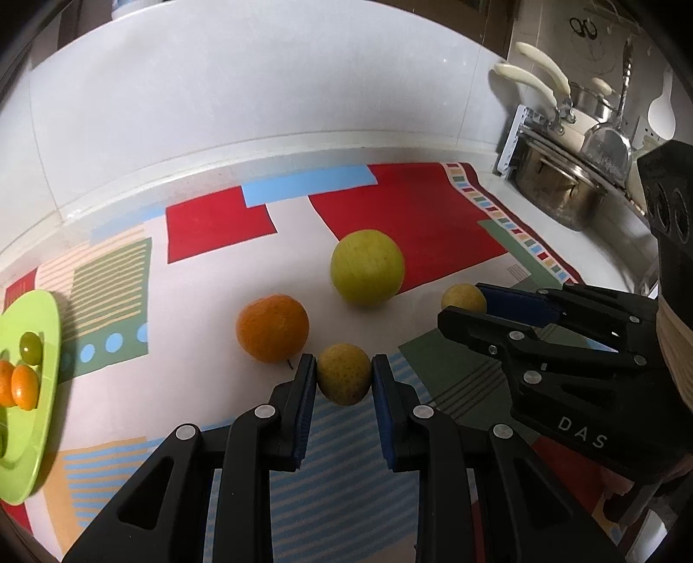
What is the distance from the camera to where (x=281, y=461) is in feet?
0.210

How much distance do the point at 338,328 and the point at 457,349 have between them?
82mm

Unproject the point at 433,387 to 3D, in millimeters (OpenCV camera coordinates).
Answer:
(55, 56, 148)

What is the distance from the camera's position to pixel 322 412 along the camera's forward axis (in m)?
0.134

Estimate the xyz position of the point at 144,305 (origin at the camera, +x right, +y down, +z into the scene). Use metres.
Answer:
(-0.154, 0.008, 0.163)

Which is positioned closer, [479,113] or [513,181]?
[479,113]

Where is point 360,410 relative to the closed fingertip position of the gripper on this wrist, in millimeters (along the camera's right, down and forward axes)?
(9, 29, 6)

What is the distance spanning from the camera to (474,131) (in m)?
0.366

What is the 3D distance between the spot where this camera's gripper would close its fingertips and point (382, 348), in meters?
0.041

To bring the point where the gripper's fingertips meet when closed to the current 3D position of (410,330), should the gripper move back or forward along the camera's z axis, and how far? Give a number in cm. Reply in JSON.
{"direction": "forward", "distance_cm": 4.5}

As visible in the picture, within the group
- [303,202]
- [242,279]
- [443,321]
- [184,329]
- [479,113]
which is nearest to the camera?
[443,321]

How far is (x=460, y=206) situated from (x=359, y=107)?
0.177 m

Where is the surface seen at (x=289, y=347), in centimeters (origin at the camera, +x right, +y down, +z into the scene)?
(-2.9, 2.8, 13.5)

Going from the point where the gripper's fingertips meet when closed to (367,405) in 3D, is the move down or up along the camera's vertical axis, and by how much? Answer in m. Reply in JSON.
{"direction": "down", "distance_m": 0.027}

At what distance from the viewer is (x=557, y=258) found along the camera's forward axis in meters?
0.268

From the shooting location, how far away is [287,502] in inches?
3.88

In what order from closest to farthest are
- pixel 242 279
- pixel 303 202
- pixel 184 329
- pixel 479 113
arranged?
pixel 184 329 < pixel 242 279 < pixel 303 202 < pixel 479 113

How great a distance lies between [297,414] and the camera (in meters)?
0.080

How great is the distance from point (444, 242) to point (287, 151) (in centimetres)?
19.6

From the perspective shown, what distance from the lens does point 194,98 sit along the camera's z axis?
6.97 inches

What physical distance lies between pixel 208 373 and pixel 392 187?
0.898ft

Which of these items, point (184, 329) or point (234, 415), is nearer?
point (234, 415)

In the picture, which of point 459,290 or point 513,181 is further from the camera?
point 513,181

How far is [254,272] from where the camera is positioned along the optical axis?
7.79 inches

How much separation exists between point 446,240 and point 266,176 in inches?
8.08

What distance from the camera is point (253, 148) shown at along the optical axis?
0.249 m

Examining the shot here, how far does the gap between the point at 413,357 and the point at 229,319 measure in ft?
0.403
